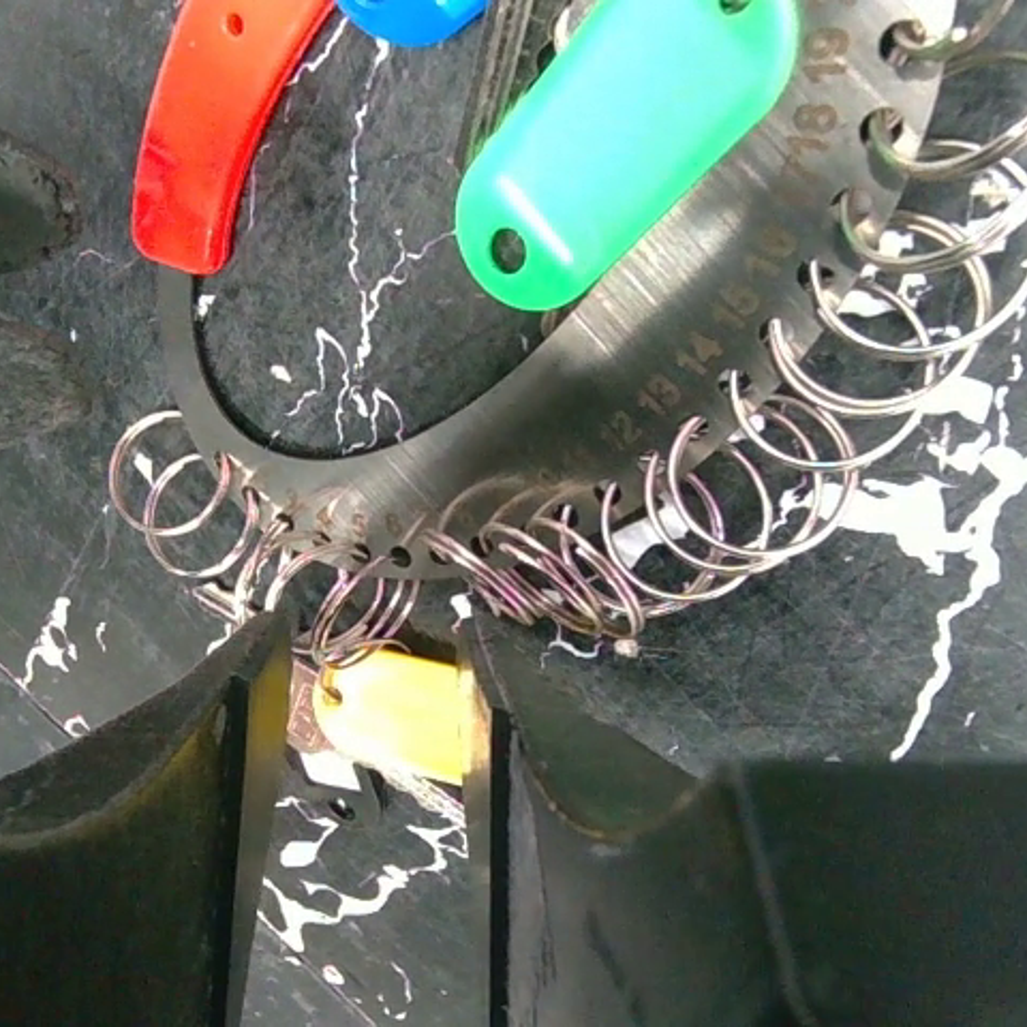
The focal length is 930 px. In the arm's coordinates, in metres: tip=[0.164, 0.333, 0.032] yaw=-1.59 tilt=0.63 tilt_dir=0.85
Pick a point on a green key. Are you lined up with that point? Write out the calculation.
Green key: pixel (664, 84)
Where the gripper would land if lowered straight down: (409, 591)
Error right in the image ≈ 0.036 m
Error up in the image ≈ 0.081 m
Image right, in the arm's axes = (cos(yaw), sin(yaw)) = (cos(-1.59), sin(-1.59)) = (-0.019, -1.000)
Image up, in the arm's axes = (-sin(yaw), cos(yaw)) = (1.000, -0.019)
Move = error right × image right + error up × image up = 0.036 × (-0.019, -1.000) + 0.081 × (1.000, -0.019) = (0.080, -0.038) m
Target = tip + move = (0.164, 0.333) + (0.080, -0.038) = (0.244, 0.295) m
Distance to move = √(0.080² + (-0.038)²) = 0.089 m
Lined up (within 0.02 m)? 0.089 ≥ 0.02, so no
